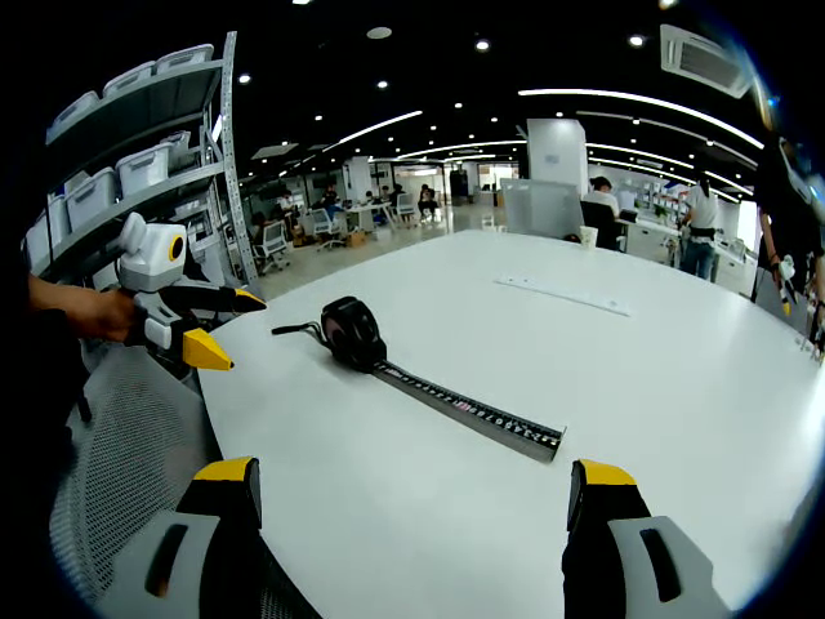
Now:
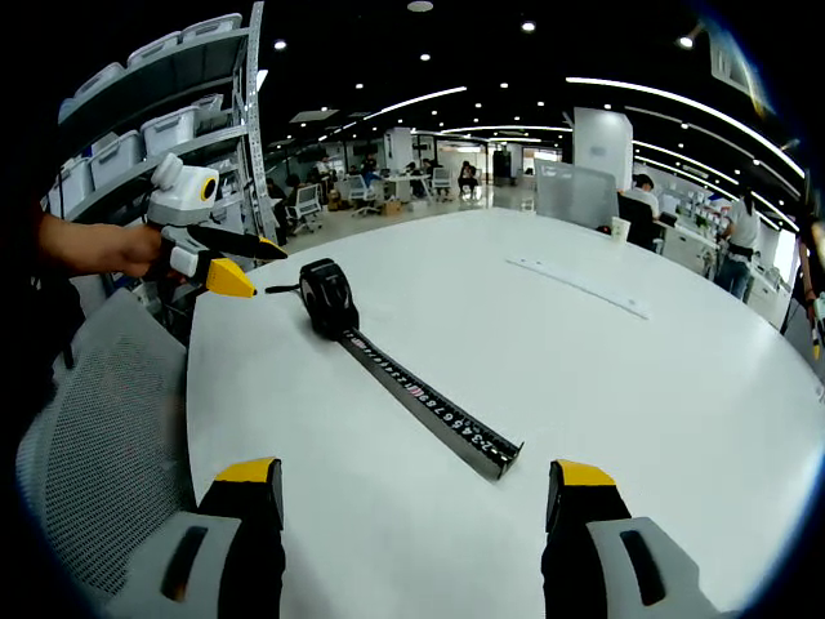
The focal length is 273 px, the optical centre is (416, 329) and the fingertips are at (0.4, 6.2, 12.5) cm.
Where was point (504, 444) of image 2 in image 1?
[549, 432]
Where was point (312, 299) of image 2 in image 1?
[341, 336]
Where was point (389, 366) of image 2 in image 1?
[431, 389]
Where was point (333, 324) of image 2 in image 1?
[362, 358]
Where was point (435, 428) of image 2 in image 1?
[489, 433]
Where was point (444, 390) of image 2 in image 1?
[484, 401]
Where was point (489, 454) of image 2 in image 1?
[541, 442]
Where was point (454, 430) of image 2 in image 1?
[508, 430]
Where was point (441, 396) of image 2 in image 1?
[487, 406]
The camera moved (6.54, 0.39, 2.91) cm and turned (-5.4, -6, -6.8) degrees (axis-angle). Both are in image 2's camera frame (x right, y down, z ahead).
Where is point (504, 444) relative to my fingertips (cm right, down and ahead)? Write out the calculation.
Same point in image 1: (549, 432)
Lens distortion: too large to triangulate
Depth by eye ~ 17.4 cm
Right of the camera ~ 6.2 cm
Down from the camera ~ 8.1 cm
From the fingertips = (right, down, depth) - fingertips = (6.2, 8.1, 17.4) - (0.4, 6.2, 12.5) = (5.8, 1.9, 4.9) cm
Between the fingers? no
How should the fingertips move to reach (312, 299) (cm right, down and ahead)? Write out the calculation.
Same point in image 1: (341, 336)
Lens distortion: small
Corrected for the turn = (341, 336) rotated by (5.4, 6, 6.8) degrees = (372, 303)
Disparity in x = 372 - 312 = 60 px
Pixels from centre = 372 - 416 = -44 px
Depth = (focal length * move right - pixels from centre * move ahead) / disparity = (273 * 6.54 - (-44) * 2.91) / 60 = (1785.42 - (-128.04)) / 60 = 1913.46 / 60 = 31.9 cm
Right of the camera ~ -12.9 cm
Down from the camera ~ -3.7 cm
From the fingertips = (right, down, depth) - fingertips = (-12.9, -3.7, 31.9) - (0.4, 6.2, 12.5) = (-13.3, -9.9, 19.4) cm
Between the fingers? no
